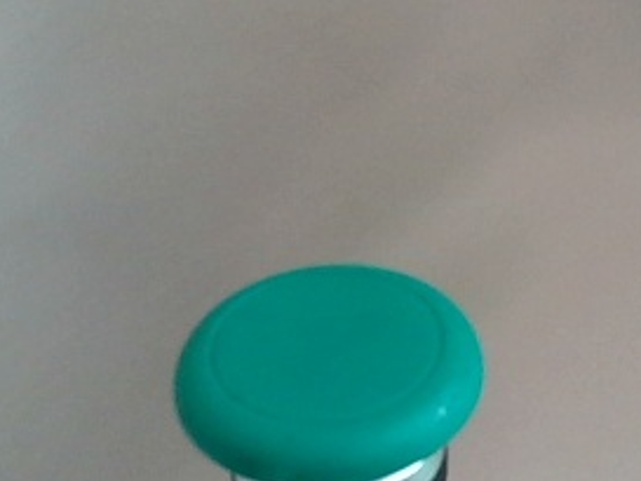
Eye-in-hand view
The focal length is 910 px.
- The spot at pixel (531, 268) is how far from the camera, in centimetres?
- 30.0 centimetres
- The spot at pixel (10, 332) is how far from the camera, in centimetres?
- 31.6 centimetres
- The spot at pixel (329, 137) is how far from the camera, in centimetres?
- 27.7 centimetres
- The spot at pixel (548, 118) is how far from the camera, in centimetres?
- 27.2 centimetres
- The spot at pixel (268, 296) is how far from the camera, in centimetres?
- 12.7 centimetres
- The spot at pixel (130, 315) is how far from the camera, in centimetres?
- 31.2 centimetres
